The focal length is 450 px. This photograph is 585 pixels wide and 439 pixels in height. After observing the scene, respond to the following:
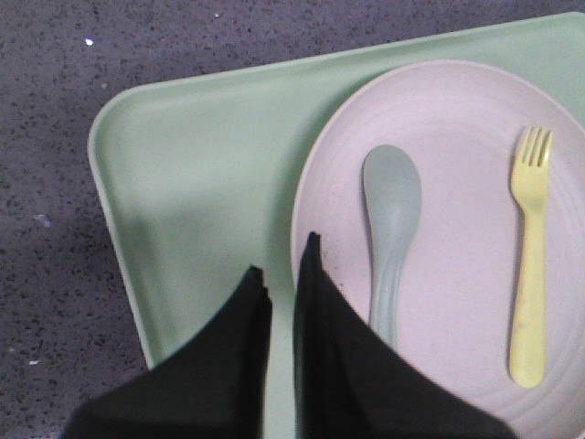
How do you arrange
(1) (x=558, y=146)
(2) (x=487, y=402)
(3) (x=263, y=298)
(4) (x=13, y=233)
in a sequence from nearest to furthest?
(3) (x=263, y=298) < (4) (x=13, y=233) < (2) (x=487, y=402) < (1) (x=558, y=146)

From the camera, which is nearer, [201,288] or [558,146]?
[201,288]

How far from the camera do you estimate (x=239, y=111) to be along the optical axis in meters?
0.251

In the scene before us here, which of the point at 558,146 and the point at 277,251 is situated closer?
the point at 277,251

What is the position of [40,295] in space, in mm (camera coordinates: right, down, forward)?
(-117, 45, 210)

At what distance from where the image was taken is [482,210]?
0.285 meters

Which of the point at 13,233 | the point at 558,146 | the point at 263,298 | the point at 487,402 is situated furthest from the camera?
the point at 558,146

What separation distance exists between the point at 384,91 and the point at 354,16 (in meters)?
0.068

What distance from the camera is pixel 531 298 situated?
27.8 cm

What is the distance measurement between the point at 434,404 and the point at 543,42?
0.345 m

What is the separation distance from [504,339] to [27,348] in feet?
0.846

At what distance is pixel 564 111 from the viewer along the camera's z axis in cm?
28.4

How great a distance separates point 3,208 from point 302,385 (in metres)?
0.181

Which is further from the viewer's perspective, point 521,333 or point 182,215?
point 521,333

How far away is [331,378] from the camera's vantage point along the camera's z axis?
77mm

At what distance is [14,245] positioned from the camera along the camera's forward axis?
0.211 meters

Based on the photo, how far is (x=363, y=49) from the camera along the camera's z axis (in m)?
0.270

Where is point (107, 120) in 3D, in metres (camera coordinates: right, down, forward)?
(-0.091, -0.039, 0.221)

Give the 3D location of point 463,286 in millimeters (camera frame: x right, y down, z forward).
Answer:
(103, 53, 272)

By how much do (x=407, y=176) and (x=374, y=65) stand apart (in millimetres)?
75

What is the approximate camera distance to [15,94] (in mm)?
222

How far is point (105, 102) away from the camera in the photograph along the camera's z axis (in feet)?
0.768

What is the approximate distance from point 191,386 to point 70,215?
18.2cm
